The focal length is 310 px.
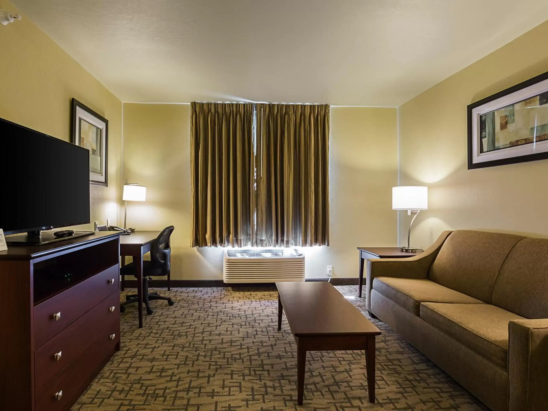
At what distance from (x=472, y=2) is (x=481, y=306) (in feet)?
6.85

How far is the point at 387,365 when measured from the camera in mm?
2249

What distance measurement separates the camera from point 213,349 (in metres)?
2.47

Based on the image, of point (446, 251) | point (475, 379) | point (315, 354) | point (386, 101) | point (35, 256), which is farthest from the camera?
point (386, 101)

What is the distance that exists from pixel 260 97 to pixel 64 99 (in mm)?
2129

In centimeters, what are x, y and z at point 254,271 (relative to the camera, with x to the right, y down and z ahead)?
(-26, 86, 409)

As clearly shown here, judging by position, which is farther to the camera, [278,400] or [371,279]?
[371,279]

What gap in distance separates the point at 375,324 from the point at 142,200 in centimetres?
306

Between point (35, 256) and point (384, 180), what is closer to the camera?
point (35, 256)

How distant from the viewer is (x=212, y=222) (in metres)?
4.16

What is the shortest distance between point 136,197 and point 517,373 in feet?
12.1

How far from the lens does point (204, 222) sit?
418 cm

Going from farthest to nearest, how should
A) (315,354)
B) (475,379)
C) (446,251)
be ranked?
(446,251)
(315,354)
(475,379)

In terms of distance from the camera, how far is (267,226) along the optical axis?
4258mm

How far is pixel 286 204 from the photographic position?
13.8 ft

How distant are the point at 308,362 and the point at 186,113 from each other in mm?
3423

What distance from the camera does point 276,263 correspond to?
409 centimetres

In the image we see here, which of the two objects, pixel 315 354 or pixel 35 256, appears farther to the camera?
pixel 315 354

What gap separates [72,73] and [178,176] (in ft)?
5.45

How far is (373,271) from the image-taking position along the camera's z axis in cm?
305

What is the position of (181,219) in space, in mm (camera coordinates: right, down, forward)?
(-1249, 186, 4255)

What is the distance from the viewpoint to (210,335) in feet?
8.97

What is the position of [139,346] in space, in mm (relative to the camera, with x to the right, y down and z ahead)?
(-1081, 1132, 2524)
